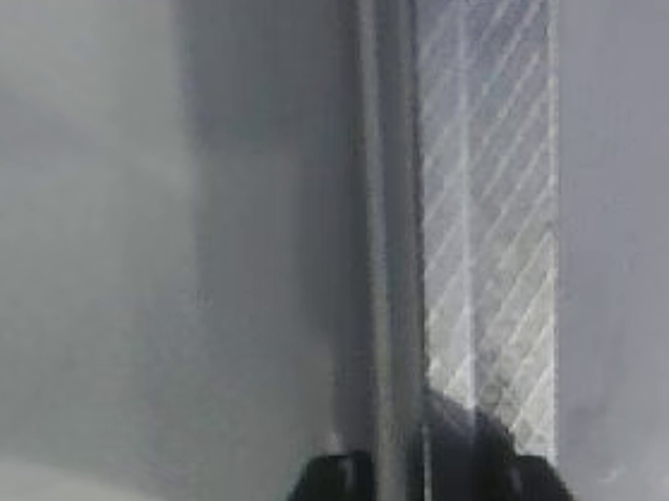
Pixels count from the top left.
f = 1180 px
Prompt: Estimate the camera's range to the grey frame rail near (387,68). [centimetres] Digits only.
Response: 11.5

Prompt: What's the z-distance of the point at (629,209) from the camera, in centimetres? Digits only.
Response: 12.6

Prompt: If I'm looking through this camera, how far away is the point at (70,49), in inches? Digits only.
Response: 4.0

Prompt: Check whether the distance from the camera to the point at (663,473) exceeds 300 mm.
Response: nope

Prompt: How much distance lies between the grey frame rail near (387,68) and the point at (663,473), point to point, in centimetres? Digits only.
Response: 5.9

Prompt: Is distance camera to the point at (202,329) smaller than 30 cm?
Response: yep

